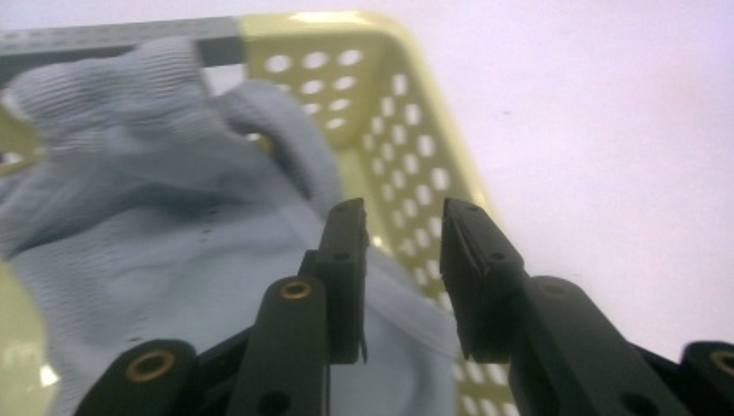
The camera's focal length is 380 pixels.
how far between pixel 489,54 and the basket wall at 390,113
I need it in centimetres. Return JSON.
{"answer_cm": 15.5}
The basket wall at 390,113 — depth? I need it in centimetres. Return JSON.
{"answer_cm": 17.1}
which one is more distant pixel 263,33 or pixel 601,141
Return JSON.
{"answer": "pixel 601,141"}
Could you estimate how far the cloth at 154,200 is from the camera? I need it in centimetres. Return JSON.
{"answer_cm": 15.0}
